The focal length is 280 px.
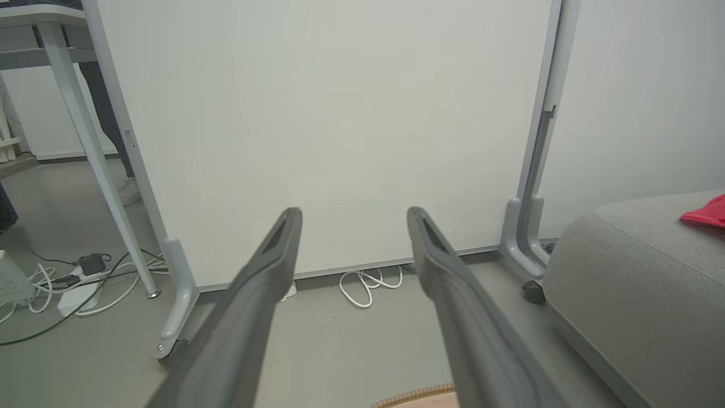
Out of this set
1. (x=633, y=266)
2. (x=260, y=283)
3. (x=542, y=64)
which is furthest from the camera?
(x=542, y=64)

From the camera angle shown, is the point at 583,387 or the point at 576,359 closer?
the point at 583,387

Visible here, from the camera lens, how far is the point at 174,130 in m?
0.597

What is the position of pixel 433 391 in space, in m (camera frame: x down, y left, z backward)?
(0.297, -0.105, -0.409)

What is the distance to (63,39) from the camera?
0.558m

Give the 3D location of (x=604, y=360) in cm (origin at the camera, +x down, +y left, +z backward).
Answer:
(30.3, -43.9, -48.2)

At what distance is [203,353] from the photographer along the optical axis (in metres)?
0.056

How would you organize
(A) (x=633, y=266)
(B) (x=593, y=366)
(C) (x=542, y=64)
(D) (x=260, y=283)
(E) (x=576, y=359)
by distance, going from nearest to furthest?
(D) (x=260, y=283) < (A) (x=633, y=266) < (B) (x=593, y=366) < (E) (x=576, y=359) < (C) (x=542, y=64)

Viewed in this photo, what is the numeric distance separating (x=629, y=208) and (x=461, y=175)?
0.353 m

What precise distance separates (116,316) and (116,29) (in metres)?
0.761

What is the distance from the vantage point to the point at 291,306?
78.5cm

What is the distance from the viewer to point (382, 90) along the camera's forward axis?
63.7 centimetres

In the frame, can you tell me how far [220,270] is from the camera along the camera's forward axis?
0.752m

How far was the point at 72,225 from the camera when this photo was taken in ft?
4.346

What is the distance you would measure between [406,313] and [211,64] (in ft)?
2.474

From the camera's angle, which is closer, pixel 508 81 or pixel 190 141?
pixel 190 141

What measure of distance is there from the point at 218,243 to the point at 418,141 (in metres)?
0.582

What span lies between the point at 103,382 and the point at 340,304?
1.890ft

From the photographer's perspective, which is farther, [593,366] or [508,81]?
[508,81]

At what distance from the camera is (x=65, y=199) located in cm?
163.1

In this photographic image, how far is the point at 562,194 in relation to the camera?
0.846m

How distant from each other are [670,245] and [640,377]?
0.699ft

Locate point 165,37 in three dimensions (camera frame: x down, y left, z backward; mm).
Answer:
(-310, 391, -529)
